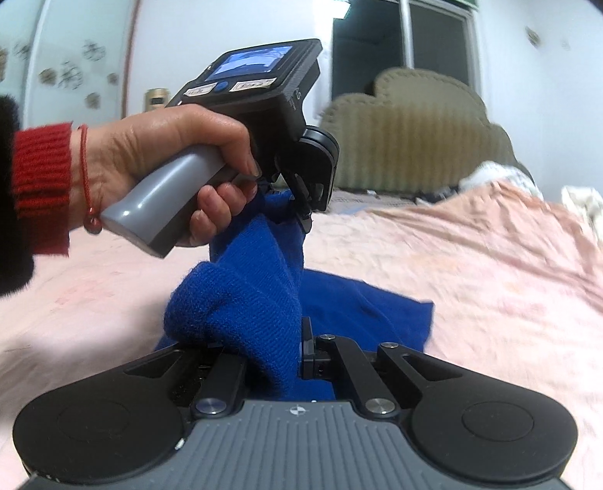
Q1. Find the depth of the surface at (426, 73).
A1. It's roughly 139.5 cm from the lens.

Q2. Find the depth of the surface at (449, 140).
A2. It's roughly 152.1 cm from the lens.

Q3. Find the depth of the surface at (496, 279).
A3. It's roughly 37.2 cm from the lens.

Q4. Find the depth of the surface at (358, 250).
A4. It's roughly 49.7 cm from the lens.

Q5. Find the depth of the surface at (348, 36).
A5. It's roughly 140.4 cm from the lens.

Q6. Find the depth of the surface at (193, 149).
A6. It's roughly 14.6 cm from the lens.

